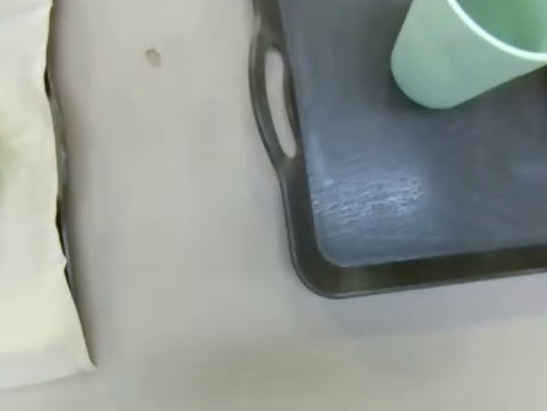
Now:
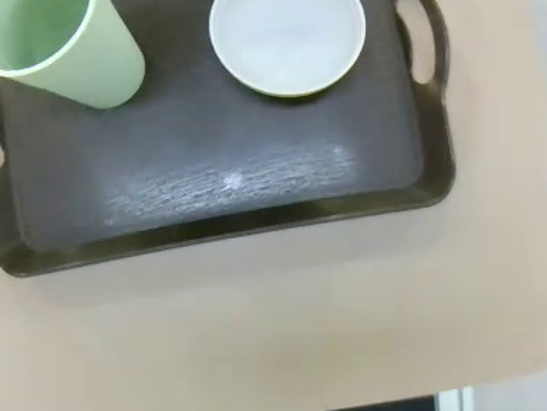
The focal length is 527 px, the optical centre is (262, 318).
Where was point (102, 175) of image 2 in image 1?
[426, 183]
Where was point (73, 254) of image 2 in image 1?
[396, 274]
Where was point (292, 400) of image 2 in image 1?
out of view
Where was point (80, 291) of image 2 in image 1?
[386, 317]
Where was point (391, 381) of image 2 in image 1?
out of view
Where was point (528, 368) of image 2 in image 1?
out of view
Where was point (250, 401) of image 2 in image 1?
out of view
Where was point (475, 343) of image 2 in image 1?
out of view
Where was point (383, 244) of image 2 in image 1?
out of view
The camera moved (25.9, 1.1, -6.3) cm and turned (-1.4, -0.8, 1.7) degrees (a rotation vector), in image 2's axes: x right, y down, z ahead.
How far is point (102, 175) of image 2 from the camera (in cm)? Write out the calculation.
Same point in image 1: (426, 183)
Lens distortion: too large to triangulate
Depth ≈ 42.5 cm
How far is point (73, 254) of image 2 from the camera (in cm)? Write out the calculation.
Same point in image 1: (396, 274)
Lens distortion: too large to triangulate
Depth ≈ 42.4 cm
